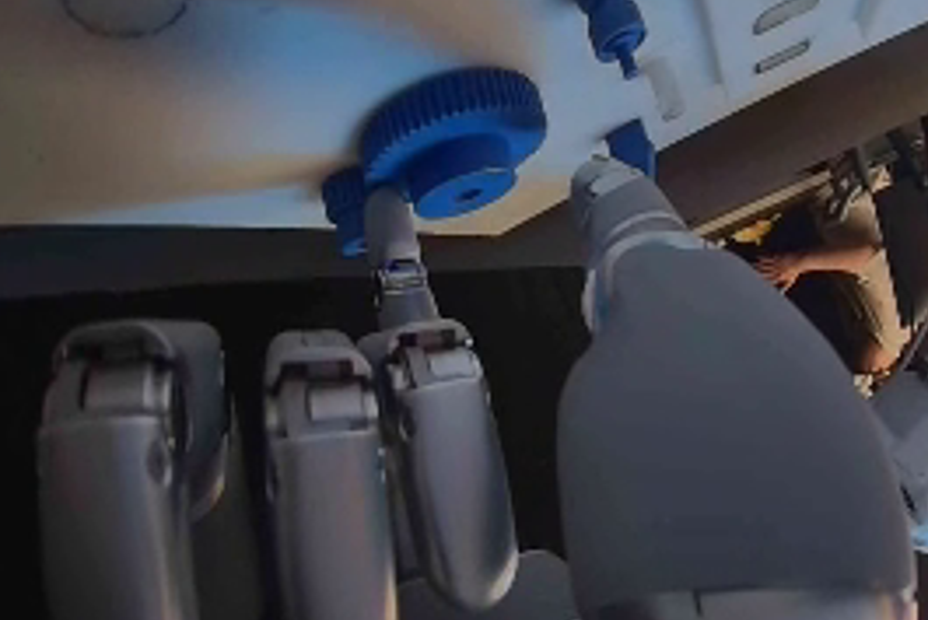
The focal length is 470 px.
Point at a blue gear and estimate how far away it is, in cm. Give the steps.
Position in the image: (453, 145)
Edges: (360, 166), (544, 120)
Apparent size = √((544 - 360)² + (166 - 120)²) = 190 px
Real size ≈ 5.6 cm
Distance from the camera = focal length × real size / apparent size = 470 × 5.6 / 190 = 13.9 cm
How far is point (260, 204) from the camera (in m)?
0.151
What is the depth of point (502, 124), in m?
0.134
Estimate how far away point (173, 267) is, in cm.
17.5
